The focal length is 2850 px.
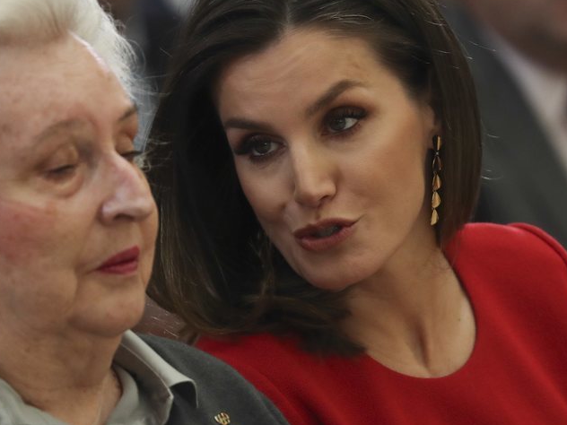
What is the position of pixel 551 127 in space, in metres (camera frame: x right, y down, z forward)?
(0.75, -0.24, 7.94)

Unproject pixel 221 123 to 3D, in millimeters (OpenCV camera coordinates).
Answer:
(-103, -148, 4713)

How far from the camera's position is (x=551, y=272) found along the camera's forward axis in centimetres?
521

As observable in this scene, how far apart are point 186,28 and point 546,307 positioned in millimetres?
917

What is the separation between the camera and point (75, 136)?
3.74 meters

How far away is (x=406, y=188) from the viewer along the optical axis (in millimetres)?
4540

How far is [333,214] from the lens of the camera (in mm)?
4385

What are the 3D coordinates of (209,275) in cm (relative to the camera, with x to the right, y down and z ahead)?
(-12, 11, 478)

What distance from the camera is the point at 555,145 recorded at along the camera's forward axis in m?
7.70

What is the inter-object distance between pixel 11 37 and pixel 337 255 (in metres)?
0.90

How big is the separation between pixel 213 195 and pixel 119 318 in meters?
1.11

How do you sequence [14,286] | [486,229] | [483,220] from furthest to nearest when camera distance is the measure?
[483,220] > [486,229] > [14,286]

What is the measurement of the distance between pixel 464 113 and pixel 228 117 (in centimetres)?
45

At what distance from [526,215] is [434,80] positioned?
7.94ft

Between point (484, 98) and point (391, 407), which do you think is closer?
point (391, 407)

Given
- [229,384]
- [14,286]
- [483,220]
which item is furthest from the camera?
[483,220]

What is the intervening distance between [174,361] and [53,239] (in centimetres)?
68

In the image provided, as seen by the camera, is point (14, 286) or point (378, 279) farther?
point (378, 279)

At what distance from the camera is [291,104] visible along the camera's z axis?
4.37 metres

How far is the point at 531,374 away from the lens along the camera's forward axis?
16.1 ft

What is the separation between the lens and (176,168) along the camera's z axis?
4817 mm

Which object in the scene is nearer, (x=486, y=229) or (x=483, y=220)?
(x=486, y=229)

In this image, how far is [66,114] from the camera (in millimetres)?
3707
